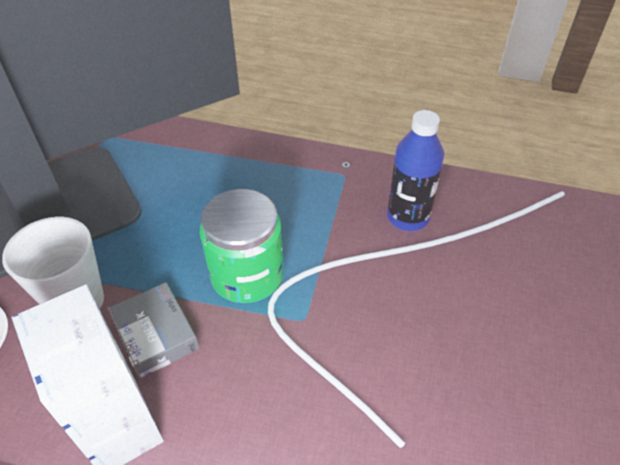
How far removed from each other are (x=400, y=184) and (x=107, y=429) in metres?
0.419

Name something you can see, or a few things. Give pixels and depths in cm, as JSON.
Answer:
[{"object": "monitor", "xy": [53, 103], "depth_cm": 68.8}, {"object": "jar", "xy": [243, 244], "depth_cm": 60.8}, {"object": "bottle", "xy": [416, 173], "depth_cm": 68.5}]

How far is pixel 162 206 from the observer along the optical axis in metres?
0.792

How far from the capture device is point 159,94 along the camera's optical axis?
754 millimetres

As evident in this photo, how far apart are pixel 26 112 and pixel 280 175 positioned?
326mm

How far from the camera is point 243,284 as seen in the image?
65.5 centimetres

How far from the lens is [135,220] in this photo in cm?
76.9

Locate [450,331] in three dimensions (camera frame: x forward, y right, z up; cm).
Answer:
(66.2, 16.2, -11.4)

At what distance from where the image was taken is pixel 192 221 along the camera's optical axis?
2.536ft

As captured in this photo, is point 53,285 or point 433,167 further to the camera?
point 433,167

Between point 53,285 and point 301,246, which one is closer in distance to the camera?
point 53,285

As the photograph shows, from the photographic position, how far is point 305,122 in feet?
6.479

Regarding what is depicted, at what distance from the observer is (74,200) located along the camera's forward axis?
2.576ft

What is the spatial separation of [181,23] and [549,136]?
1.559m

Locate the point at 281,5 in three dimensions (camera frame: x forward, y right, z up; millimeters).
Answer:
(2488, -120, 971)

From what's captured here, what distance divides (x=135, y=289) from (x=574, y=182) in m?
1.514

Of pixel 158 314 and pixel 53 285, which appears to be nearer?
pixel 53 285

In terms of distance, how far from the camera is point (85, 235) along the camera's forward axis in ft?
2.103
